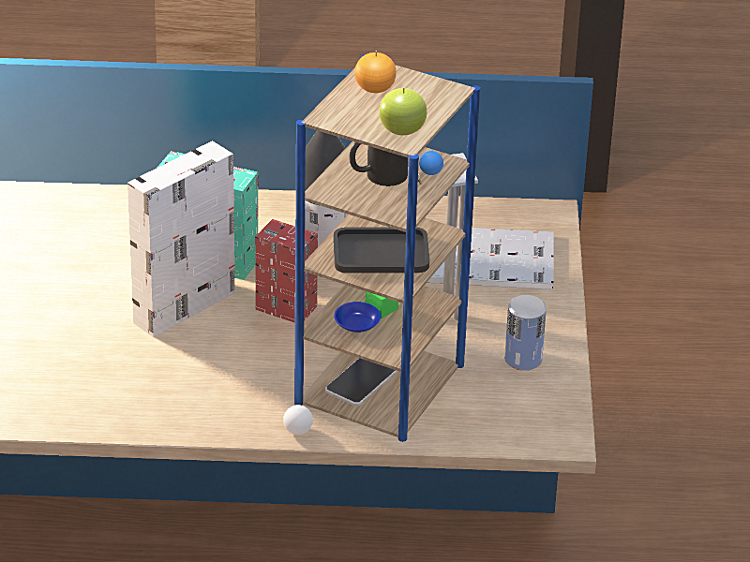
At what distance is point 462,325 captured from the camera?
429.7 cm

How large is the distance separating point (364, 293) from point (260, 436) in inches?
12.07

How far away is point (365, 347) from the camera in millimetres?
4154

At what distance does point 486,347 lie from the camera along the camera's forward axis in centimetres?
440.1

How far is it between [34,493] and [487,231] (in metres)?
1.227

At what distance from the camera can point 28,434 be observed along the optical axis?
4.184 meters

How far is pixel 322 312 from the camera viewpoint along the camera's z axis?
4230 mm

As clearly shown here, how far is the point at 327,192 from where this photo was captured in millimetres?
4020

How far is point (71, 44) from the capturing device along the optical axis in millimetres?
6718

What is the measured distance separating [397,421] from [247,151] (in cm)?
75.3

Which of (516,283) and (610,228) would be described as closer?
(516,283)

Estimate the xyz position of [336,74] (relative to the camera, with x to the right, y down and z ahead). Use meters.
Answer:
(-0.072, -0.383, 4.621)

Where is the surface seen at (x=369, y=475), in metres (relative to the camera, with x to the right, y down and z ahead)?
(-0.011, 0.405, 5.204)

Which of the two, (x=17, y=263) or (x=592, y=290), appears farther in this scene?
(x=592, y=290)

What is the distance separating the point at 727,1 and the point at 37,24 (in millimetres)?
1919

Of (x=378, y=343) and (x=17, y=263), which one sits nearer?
(x=378, y=343)

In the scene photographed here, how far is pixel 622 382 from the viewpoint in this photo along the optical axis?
5.612 meters
